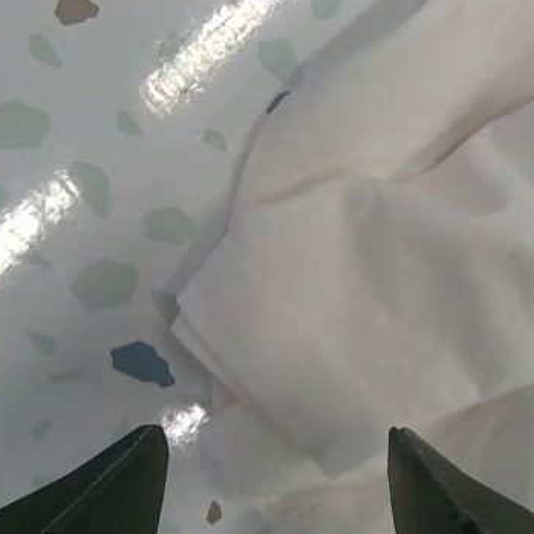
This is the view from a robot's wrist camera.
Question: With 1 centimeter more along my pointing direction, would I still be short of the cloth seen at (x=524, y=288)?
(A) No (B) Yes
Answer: B

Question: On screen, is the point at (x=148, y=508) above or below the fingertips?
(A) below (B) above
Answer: A

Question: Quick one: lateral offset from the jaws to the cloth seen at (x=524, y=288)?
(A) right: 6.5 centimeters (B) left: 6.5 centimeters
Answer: A

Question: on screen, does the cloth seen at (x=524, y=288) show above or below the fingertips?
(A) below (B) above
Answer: B

